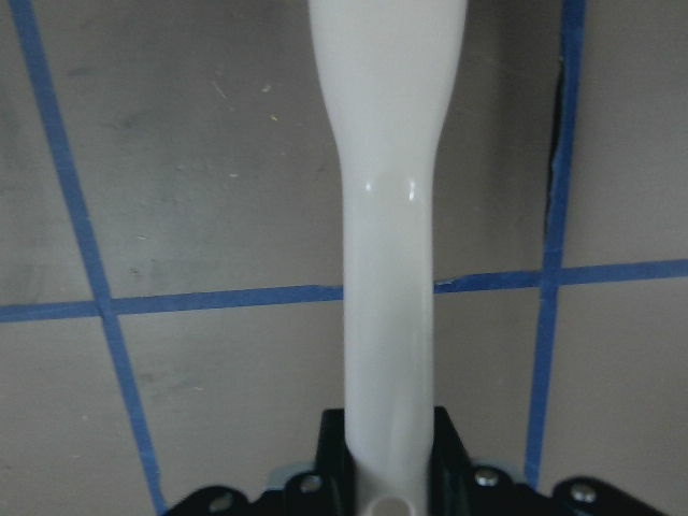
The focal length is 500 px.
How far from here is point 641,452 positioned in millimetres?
302

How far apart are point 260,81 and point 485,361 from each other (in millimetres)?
188

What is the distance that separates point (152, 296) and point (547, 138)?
0.214 meters

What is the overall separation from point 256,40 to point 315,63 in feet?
0.090

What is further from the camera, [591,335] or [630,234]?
[591,335]

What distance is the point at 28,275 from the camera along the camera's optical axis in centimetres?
26.4

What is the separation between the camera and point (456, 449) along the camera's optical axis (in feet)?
0.425

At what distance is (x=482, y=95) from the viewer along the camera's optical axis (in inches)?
8.68

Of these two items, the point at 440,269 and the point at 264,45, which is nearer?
the point at 264,45

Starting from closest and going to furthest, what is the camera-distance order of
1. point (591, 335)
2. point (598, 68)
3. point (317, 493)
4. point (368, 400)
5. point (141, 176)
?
1. point (317, 493)
2. point (368, 400)
3. point (598, 68)
4. point (141, 176)
5. point (591, 335)

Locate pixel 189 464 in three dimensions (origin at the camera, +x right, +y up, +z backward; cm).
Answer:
(-9.8, -12.9, -31.3)

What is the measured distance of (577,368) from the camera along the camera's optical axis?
0.279 m

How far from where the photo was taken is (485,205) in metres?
0.243

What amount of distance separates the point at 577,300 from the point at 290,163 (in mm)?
165

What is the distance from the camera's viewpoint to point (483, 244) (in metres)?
0.251

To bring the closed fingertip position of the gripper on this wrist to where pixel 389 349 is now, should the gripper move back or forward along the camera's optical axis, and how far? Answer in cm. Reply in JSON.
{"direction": "back", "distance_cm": 3.1}

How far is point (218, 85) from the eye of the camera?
22.5cm

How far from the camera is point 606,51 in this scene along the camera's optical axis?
0.702 ft

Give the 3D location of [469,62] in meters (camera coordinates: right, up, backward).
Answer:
(0.053, 0.085, -0.215)

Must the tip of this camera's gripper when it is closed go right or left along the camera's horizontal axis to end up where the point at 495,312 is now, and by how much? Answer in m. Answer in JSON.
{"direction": "right", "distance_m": 0.068}

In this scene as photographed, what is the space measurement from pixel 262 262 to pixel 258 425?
0.106 metres

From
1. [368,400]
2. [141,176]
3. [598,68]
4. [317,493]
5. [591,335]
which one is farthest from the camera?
[591,335]

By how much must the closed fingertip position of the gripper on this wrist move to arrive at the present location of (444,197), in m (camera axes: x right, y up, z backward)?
(0.036, 0.088, -0.081)

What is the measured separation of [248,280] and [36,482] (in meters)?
0.209

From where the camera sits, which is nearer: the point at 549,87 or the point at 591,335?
the point at 549,87

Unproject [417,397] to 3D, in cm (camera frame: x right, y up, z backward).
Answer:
(1.9, -3.6, -13.0)

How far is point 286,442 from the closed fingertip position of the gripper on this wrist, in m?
0.161
